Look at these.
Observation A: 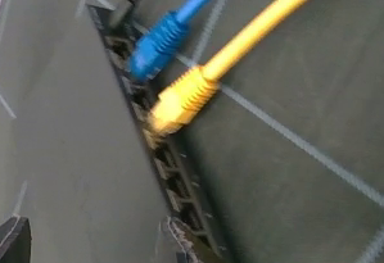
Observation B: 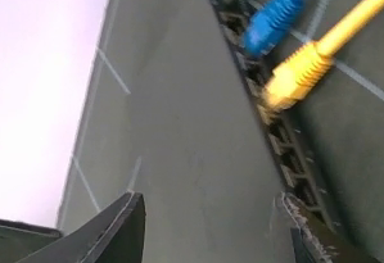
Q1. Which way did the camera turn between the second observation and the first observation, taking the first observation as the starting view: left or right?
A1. left

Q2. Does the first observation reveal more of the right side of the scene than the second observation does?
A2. yes

